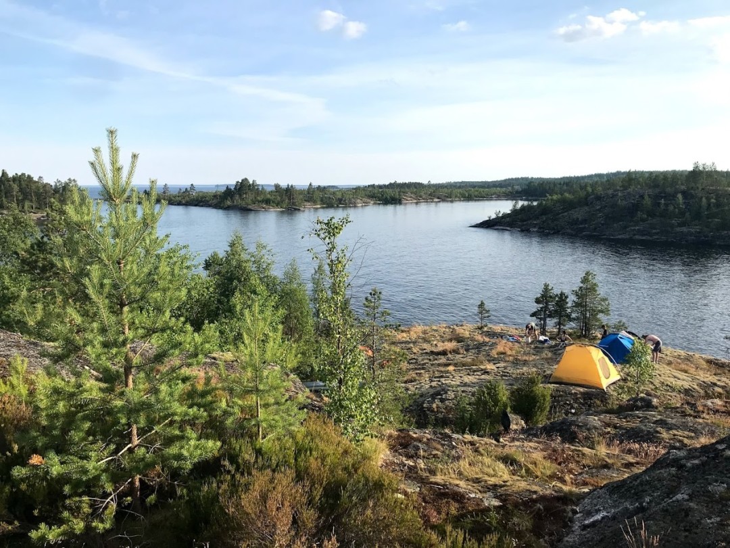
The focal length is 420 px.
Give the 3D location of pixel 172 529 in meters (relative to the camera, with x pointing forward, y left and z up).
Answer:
(5.28, 2.43, -3.23)

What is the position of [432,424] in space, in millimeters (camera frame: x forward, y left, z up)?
(15789, -2570, -5690)

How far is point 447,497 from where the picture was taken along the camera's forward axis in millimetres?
6648

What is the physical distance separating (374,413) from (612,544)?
514cm

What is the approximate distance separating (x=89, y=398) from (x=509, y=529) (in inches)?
227

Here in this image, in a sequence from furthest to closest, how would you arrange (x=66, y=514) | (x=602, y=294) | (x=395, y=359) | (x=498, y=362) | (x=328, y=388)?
(x=602, y=294), (x=498, y=362), (x=395, y=359), (x=328, y=388), (x=66, y=514)

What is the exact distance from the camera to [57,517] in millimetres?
5508

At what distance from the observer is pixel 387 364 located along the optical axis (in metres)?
14.1

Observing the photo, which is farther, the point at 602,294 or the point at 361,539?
the point at 602,294

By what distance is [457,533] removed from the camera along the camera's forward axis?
16.8ft

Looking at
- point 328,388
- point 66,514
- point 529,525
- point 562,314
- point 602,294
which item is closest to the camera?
point 66,514

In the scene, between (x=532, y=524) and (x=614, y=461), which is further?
(x=614, y=461)

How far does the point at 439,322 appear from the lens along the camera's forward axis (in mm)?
49375

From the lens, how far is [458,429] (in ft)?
47.2

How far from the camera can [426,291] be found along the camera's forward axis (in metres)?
61.7

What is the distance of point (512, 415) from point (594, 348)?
8707 mm

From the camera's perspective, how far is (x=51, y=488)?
5730mm

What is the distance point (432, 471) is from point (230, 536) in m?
4.52

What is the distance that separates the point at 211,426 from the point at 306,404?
4374 millimetres

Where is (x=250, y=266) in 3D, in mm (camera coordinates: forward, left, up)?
(32688, 8974, 556)

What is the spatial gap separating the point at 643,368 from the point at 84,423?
67.0 feet

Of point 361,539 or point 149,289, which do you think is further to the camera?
point 149,289

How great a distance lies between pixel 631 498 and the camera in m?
5.70
